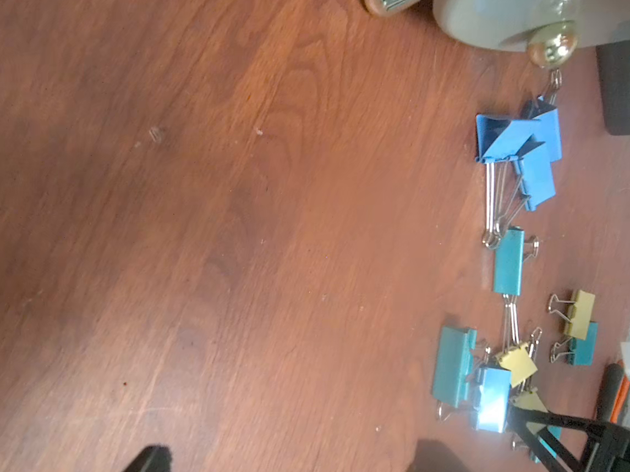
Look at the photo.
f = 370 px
gripper approach distance the binder clip @ column 581, row 305 (cm):
27.6
the binder clip @ column 581, row 305 L/R of the jaws:
right
